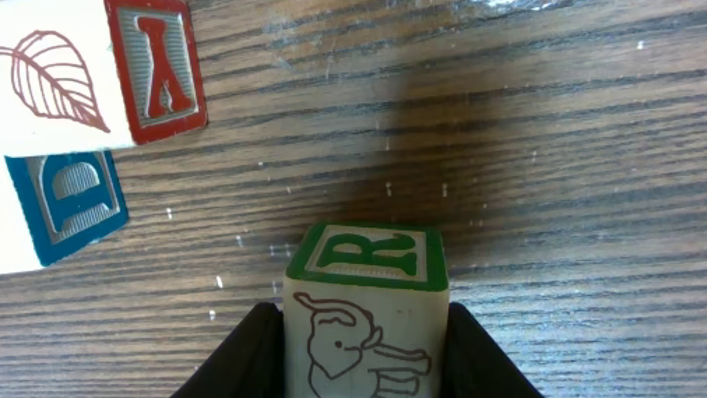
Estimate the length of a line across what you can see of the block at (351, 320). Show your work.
Real span ~ 2.8 cm
Endpoints: (285, 320), (446, 320)
Apparent span = 446 - 285 = 161 px
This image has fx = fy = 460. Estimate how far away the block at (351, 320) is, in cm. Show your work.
Distance from the camera = focal length * real span / apparent span = 460 * 2.8 / 161 = 8.0 cm
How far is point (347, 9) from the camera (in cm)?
9.9
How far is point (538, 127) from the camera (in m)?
0.097
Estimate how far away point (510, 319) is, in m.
0.109
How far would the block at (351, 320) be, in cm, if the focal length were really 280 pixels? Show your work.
Distance from the camera = focal length * real span / apparent span = 280 * 2.8 / 161 = 4.9 cm
